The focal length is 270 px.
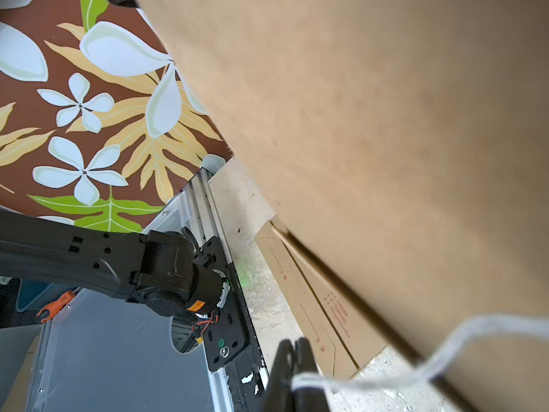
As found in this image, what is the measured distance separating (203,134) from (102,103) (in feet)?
0.62

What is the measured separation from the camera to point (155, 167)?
61.5 cm

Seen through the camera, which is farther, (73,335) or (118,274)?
(73,335)

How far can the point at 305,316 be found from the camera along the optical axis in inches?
13.88

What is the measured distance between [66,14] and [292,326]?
53.0 centimetres

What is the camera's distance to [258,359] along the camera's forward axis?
1.214ft

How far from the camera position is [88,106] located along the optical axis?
50.1 centimetres

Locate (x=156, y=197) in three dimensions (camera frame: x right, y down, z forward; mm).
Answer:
(-274, -19, 663)

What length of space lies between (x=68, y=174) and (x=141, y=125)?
0.534 feet

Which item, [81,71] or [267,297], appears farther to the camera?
[81,71]

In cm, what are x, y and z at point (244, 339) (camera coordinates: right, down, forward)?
(-4.0, 17.1, 38.7)

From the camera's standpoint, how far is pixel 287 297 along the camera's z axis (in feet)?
1.25

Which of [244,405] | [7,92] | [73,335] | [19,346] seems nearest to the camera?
[244,405]

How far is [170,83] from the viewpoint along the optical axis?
52.7 centimetres

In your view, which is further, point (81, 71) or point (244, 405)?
point (81, 71)

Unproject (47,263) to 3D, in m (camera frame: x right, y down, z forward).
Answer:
(-0.226, 0.053, 0.292)

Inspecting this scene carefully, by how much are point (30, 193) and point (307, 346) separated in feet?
2.17

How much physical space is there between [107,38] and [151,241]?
0.33 metres

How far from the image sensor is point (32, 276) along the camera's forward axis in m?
0.29

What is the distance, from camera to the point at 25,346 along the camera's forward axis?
40.73 inches

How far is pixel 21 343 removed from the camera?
1028mm

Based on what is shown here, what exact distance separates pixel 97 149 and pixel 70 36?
184 mm

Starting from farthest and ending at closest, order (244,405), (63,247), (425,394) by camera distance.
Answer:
(244,405) > (63,247) > (425,394)
